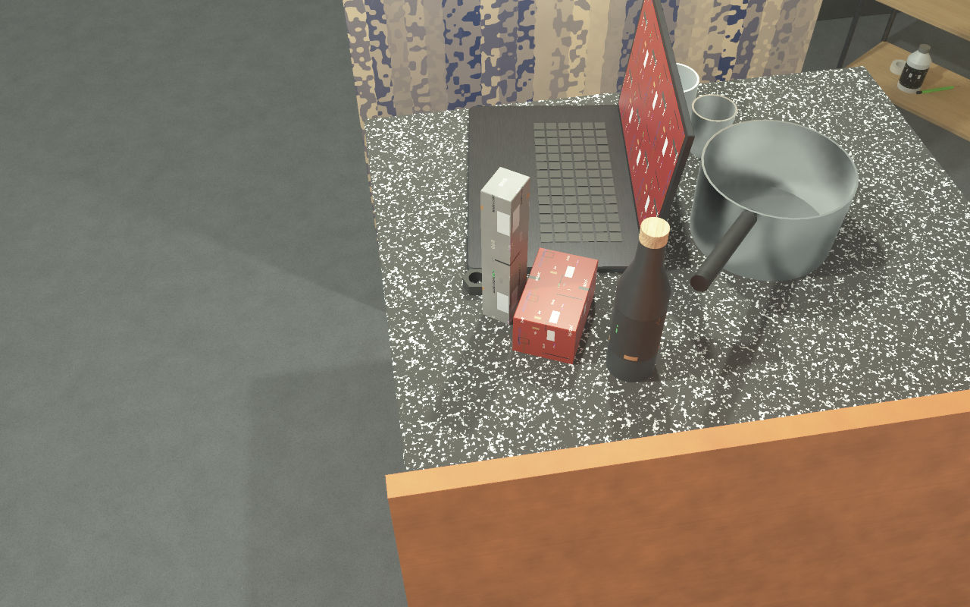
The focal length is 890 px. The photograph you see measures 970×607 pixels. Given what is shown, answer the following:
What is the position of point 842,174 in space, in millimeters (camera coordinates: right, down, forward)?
(479, -172, 1187)

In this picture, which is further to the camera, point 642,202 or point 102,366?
point 102,366

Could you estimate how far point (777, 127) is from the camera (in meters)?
1.225

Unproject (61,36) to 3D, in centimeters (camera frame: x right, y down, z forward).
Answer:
(-137.4, -86.7, 287.8)

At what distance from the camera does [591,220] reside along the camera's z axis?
48.86 inches

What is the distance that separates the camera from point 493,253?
3.444 feet

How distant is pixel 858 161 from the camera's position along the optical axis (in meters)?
1.339

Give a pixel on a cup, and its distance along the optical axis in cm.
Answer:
(710, 111), 133.9 cm

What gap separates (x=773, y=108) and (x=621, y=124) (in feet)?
0.850

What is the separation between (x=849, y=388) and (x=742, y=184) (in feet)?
1.208

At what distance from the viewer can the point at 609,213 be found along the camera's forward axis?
125.1 cm

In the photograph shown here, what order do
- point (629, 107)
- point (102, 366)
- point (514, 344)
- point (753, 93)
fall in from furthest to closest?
point (102, 366) > point (753, 93) > point (629, 107) > point (514, 344)

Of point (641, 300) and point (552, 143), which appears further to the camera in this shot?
point (552, 143)

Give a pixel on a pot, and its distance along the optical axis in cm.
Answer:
(771, 186), 129.7 cm

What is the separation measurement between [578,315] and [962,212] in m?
0.619

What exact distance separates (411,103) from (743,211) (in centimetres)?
75.9

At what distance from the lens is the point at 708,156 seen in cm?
121.8

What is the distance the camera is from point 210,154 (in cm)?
247.4

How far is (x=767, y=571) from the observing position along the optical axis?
2.933 feet
